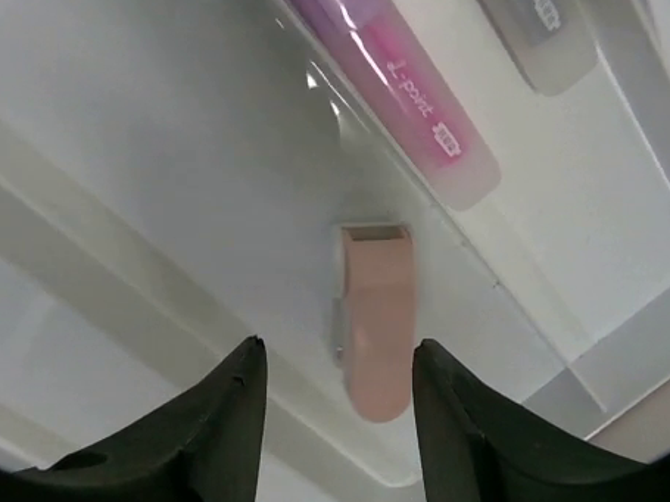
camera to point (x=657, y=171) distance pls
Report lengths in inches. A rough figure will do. 9in.
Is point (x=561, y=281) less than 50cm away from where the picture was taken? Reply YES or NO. YES.
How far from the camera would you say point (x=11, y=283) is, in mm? 201mm.
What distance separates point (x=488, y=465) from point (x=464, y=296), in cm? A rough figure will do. 16cm.
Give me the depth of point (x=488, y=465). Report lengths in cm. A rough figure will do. 7cm.
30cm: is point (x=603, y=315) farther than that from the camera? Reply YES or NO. NO.
